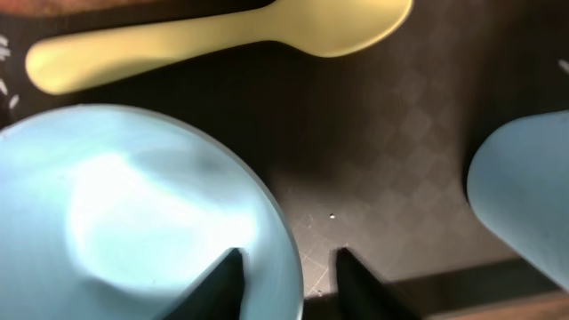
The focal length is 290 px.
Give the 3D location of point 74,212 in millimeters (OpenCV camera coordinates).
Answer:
(-94, 23, 126)

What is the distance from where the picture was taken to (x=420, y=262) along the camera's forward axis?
143mm

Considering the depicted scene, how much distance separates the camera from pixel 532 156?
98mm

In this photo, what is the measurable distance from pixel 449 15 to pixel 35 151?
170 millimetres

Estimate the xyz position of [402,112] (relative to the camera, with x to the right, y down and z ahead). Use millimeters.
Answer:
(52, -22, 131)

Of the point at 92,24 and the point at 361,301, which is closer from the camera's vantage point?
the point at 361,301

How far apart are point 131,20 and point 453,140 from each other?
0.498ft

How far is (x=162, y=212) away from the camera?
0.437 ft

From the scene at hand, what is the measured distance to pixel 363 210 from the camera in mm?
138

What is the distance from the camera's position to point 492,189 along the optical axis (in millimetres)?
115

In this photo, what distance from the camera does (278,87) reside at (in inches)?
5.05

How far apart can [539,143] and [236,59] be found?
0.12m

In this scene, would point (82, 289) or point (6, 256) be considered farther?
point (82, 289)

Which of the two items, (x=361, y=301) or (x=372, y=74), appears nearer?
(x=361, y=301)

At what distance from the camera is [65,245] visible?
0.13m

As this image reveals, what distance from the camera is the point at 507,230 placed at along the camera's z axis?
108 mm

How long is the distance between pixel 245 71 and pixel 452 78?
9.3 cm

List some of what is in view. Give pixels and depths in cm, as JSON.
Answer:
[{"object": "pale yellow spoon", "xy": [222, 36], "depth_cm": 11.7}, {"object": "light blue bowl", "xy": [133, 204], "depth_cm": 13.1}]
